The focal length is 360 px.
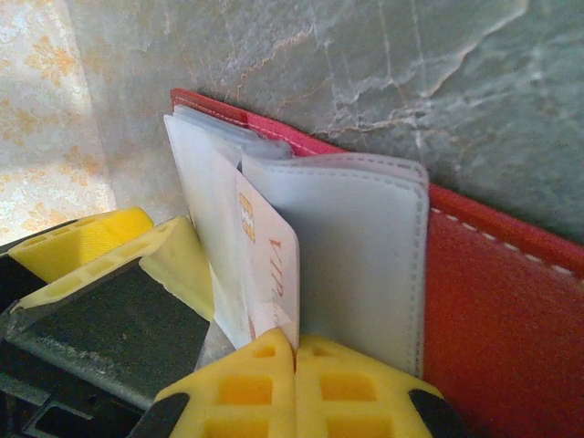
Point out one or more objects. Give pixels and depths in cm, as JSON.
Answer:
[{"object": "card", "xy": [269, 274], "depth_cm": 8.9}]

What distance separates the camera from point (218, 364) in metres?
0.074

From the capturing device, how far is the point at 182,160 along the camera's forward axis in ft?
0.439

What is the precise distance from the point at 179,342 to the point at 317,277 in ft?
0.218

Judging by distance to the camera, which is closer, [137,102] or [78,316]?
[78,316]

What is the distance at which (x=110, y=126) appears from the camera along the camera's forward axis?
1.218 ft

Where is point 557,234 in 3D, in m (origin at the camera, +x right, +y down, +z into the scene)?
(0.033, 0.002, 0.044)

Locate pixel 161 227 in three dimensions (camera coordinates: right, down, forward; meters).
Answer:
(-0.052, 0.004, 0.137)

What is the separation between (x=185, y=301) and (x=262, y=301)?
0.037 m

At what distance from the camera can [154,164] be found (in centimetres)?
23.4

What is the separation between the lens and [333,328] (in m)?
0.085

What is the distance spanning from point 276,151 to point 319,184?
2.0 centimetres

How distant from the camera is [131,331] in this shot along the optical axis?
110 mm

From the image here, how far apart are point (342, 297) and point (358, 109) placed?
0.131ft

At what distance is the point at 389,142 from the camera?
2.51 inches

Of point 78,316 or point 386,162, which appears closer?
point 386,162

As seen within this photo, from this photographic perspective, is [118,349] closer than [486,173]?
No

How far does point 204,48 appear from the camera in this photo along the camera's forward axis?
120 mm
